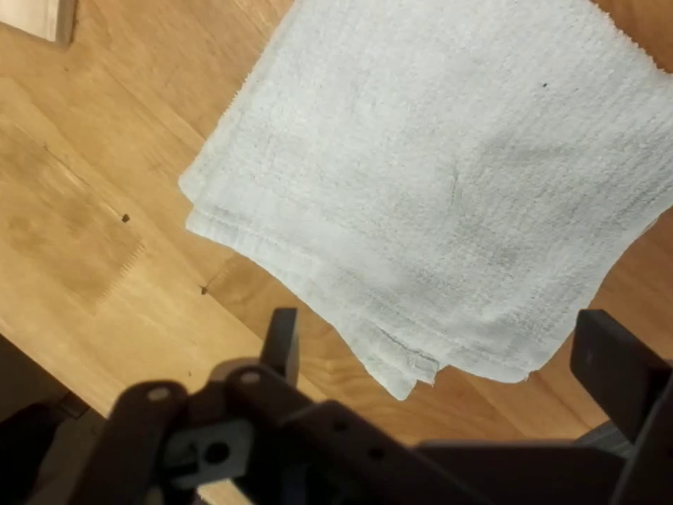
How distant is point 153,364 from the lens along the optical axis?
14.25 inches

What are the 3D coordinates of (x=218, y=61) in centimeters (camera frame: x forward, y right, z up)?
(27.2, -6.2, 10.1)

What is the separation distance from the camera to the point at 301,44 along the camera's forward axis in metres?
0.258

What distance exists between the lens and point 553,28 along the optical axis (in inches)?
8.96

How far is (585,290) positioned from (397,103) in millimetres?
142

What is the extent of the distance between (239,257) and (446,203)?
0.423ft

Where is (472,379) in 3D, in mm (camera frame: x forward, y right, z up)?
(318, 85, -79)

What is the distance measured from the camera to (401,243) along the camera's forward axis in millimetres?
287

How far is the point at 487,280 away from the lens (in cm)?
28.8

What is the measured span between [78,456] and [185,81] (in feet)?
2.168

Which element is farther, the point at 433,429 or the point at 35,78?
the point at 433,429

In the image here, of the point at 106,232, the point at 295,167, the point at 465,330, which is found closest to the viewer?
the point at 295,167

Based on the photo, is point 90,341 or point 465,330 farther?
point 90,341

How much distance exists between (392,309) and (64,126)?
22.2cm

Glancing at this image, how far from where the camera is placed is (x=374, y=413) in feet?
1.120

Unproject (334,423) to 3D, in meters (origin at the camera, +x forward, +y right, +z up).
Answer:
(0.091, 0.000, -0.030)

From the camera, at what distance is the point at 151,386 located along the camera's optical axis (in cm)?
10.7

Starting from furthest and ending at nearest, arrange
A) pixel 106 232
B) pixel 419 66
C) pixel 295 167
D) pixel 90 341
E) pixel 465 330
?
1. pixel 90 341
2. pixel 106 232
3. pixel 465 330
4. pixel 295 167
5. pixel 419 66

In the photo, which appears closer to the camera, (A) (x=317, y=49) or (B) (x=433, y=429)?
(A) (x=317, y=49)

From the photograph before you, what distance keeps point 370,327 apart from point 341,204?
3.19 inches

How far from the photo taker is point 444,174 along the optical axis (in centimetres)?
26.7

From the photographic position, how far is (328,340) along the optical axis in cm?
32.7

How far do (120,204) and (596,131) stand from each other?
10.49 inches
